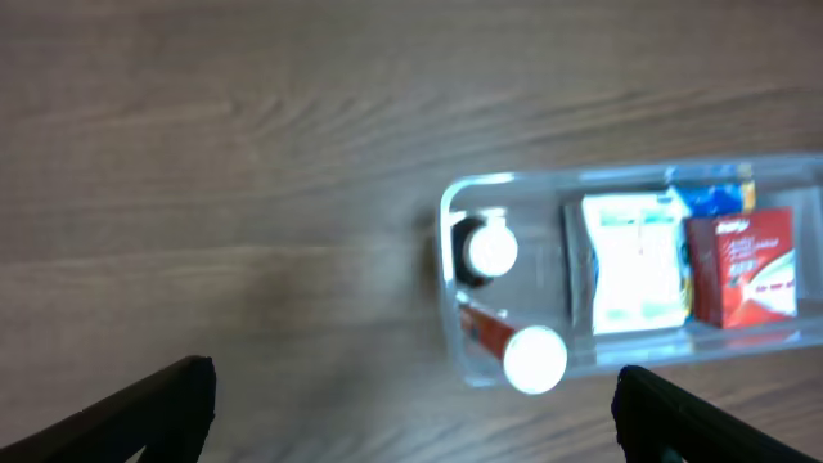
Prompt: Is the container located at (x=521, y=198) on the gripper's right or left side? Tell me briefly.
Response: Right.

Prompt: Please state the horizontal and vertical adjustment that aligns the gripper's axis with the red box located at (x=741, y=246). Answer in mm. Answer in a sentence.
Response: It's 248 millimeters right and 75 millimeters down in the gripper's frame.

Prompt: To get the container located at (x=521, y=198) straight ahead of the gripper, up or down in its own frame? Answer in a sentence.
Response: Go down.

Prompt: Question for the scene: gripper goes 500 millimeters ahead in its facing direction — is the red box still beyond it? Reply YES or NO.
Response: NO.

